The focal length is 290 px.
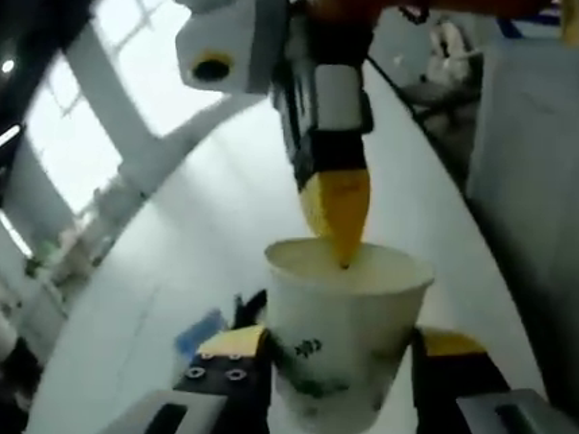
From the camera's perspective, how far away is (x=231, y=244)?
19.93 inches

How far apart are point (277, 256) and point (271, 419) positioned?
196mm

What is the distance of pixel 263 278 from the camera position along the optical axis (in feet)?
1.263

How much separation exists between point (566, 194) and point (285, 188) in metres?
0.483

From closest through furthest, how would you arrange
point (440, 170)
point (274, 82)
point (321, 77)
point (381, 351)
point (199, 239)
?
point (381, 351)
point (321, 77)
point (274, 82)
point (440, 170)
point (199, 239)

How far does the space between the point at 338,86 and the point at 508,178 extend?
0.200 metres

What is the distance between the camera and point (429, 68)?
54.40 inches

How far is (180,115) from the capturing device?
2.506 meters

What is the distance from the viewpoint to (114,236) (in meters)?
2.192

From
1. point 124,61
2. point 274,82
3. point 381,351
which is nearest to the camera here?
point 381,351

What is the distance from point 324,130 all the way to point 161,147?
5.793 feet

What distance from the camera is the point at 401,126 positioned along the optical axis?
52.6cm

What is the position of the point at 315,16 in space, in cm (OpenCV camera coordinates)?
(1.0, -12.0, 14.1)

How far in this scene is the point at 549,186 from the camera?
151mm

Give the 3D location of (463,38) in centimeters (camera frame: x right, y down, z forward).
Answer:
(99.8, -108.7, 123.2)

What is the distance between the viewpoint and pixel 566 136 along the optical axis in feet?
0.413

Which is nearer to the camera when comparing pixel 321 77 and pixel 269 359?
pixel 269 359

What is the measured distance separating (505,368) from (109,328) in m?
0.701

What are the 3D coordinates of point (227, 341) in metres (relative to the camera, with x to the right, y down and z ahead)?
(-0.025, 0.047, 0.101)

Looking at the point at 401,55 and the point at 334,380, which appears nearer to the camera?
the point at 334,380

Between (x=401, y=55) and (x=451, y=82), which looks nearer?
(x=451, y=82)

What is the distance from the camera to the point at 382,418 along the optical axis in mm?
172

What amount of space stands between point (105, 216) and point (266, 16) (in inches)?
103.97
